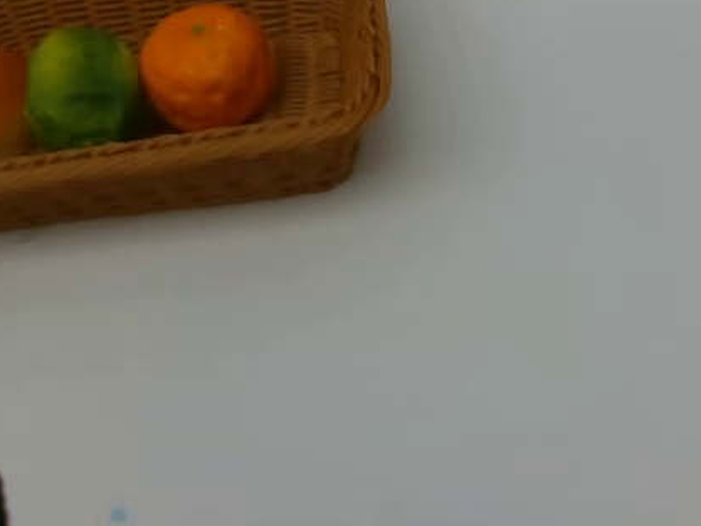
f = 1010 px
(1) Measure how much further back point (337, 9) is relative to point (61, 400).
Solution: 13.2 centimetres
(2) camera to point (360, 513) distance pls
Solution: 41.4 centimetres
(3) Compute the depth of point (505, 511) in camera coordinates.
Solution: 40.4 centimetres
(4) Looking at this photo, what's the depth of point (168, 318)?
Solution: 50.3 centimetres
